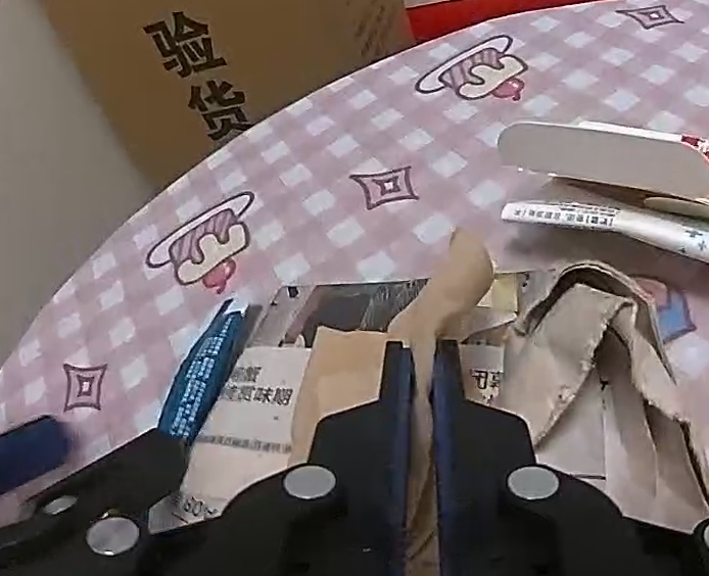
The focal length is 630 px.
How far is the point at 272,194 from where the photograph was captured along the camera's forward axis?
26.6 centimetres

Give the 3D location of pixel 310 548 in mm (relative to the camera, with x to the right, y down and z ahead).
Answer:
(-6, 34, 77)

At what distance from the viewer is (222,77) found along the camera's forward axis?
869 mm

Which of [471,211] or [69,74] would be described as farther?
[69,74]

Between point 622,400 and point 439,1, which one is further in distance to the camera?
point 439,1

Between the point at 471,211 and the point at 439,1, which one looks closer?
the point at 471,211

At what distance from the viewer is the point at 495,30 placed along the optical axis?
0.293 meters

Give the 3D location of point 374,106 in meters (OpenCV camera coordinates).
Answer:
(0.009, -0.083, 0.283)

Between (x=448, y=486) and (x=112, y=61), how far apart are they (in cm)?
95.7

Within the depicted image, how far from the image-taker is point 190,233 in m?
0.268

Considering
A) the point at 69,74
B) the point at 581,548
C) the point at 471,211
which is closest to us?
the point at 581,548

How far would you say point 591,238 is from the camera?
19.5 centimetres

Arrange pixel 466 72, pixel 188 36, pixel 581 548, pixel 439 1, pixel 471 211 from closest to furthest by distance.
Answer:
1. pixel 581 548
2. pixel 471 211
3. pixel 466 72
4. pixel 188 36
5. pixel 439 1

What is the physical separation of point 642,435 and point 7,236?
900 millimetres

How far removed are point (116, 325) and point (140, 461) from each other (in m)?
0.105

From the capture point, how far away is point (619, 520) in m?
0.072

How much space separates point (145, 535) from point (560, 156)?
0.143 metres

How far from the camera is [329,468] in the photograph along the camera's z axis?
0.091m

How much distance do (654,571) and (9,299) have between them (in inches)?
36.58

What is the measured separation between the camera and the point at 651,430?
13.3 cm

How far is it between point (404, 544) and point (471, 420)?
0.028 m

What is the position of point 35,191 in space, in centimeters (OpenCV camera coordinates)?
(-49.0, -13.0, 86.7)

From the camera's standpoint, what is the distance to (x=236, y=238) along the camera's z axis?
256 millimetres
